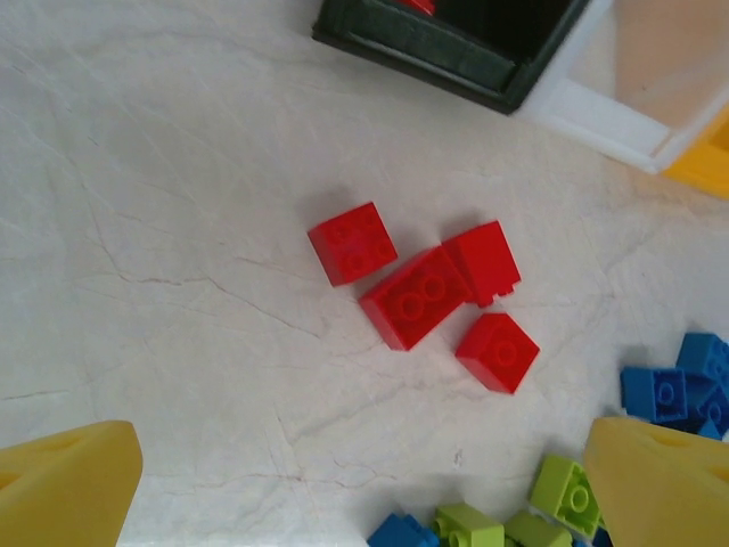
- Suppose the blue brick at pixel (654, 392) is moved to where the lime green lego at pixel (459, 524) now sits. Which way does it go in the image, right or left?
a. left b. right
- a.
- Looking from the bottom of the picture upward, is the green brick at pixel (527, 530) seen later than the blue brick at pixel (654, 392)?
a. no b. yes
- a.
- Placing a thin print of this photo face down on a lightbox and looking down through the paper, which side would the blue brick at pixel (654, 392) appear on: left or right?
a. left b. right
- a.
